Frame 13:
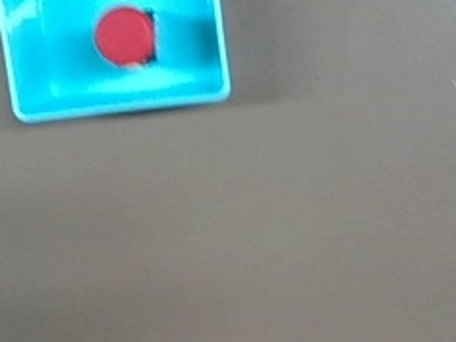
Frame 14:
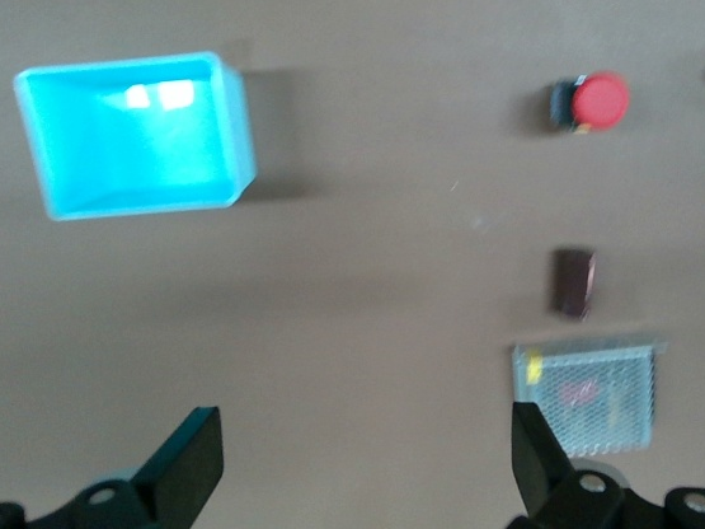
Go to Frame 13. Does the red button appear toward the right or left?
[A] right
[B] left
B
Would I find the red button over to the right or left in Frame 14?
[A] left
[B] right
B
